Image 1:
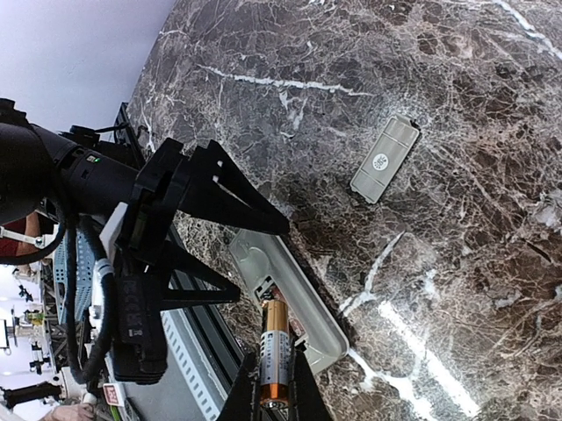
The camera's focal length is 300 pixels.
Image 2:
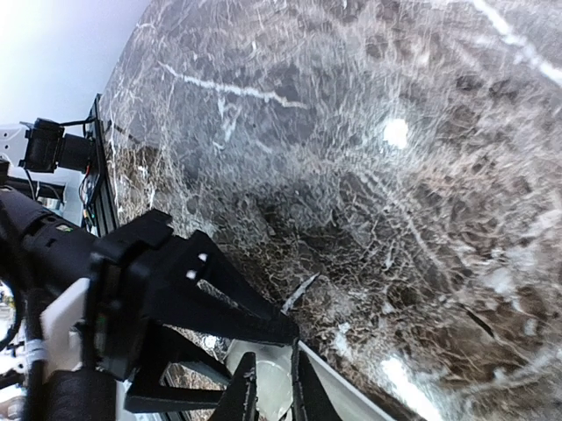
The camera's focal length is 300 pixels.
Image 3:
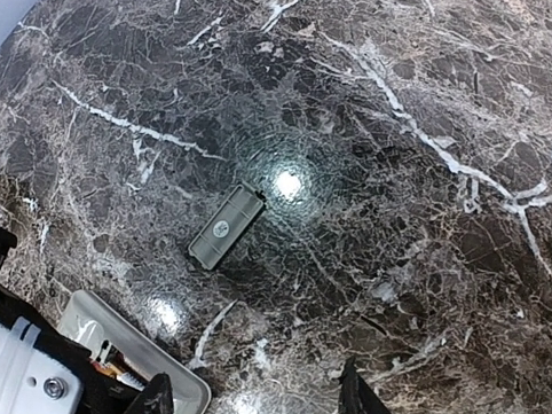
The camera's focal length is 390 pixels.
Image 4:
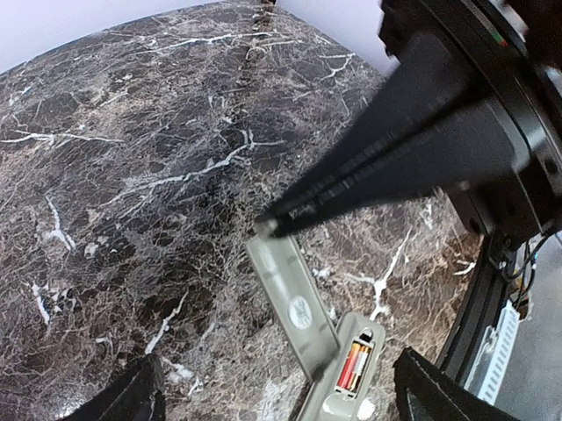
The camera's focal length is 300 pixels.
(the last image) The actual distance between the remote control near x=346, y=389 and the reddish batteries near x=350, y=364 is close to 23 mm.
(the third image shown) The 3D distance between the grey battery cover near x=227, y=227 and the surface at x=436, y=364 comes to 150 mm.
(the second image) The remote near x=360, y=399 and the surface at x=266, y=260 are 94 mm apart.
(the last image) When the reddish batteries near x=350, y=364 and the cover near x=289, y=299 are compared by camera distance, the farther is the reddish batteries.
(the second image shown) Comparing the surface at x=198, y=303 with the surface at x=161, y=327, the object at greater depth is the surface at x=161, y=327.
